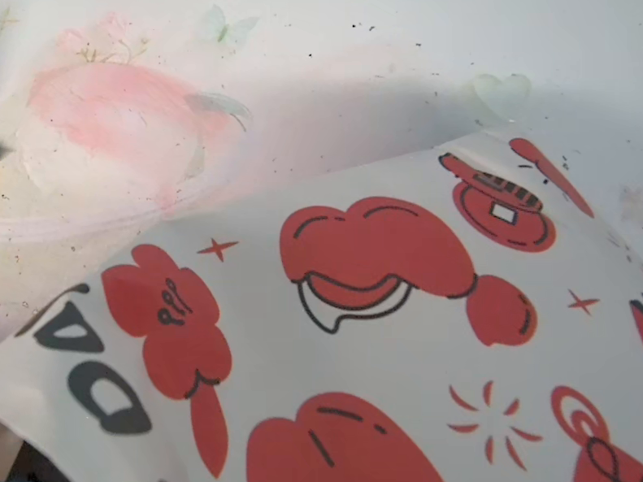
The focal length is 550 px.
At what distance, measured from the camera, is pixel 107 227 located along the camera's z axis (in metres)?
0.356

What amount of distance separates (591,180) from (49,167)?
352mm

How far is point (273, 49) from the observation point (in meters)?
0.413

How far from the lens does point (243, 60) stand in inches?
16.09

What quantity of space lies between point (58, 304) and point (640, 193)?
0.361 meters

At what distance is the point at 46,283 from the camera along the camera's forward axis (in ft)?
1.117

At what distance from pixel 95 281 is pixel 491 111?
333 millimetres

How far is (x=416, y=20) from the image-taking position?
42.4 cm

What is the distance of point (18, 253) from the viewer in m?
0.347

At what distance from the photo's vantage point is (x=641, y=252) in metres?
0.368

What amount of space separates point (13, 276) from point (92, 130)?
4.61 inches

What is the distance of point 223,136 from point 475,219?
0.218 m

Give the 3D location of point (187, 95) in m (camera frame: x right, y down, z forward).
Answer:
(-0.100, -0.100, 0.397)

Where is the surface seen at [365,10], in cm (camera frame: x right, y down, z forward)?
(2.7, -15.7, 42.7)

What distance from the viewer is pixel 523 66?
0.411 m

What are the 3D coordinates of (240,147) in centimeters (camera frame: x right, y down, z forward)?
(-5.8, -6.0, 38.2)

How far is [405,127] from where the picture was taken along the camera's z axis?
1.287 ft

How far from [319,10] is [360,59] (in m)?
0.052
